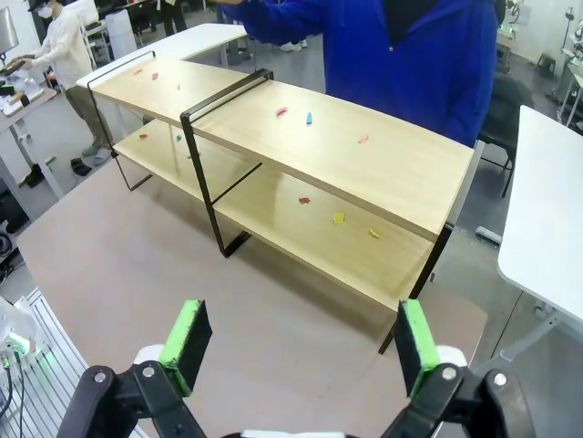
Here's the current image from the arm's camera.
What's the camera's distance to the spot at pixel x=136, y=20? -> Approximately 354.3 centimetres
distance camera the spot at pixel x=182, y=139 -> Approximately 79.0 centimetres
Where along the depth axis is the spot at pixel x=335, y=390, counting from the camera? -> Approximately 53.7 centimetres
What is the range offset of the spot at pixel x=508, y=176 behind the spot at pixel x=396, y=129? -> Approximately 157.7 centimetres
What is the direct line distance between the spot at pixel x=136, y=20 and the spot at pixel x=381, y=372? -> Approximately 487.5 centimetres
